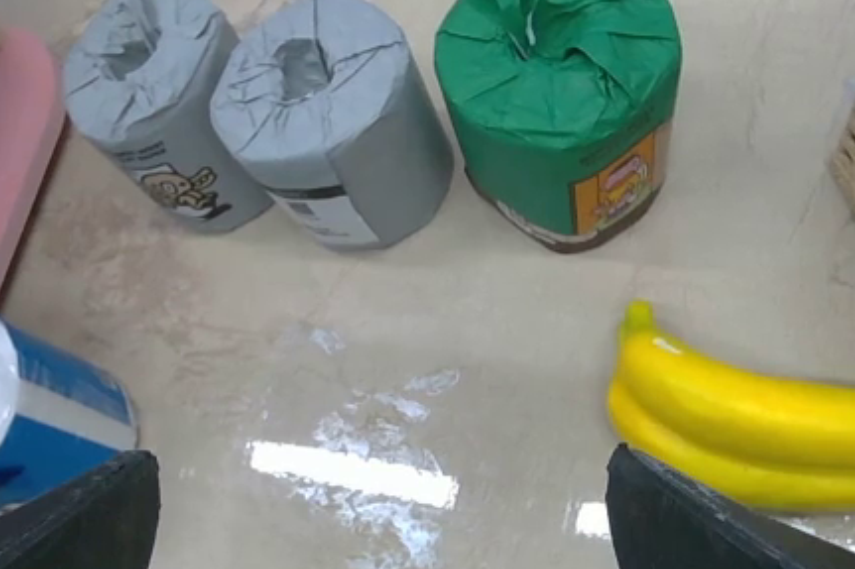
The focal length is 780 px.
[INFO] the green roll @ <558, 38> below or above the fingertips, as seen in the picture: above
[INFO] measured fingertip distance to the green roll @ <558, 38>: 284 millimeters
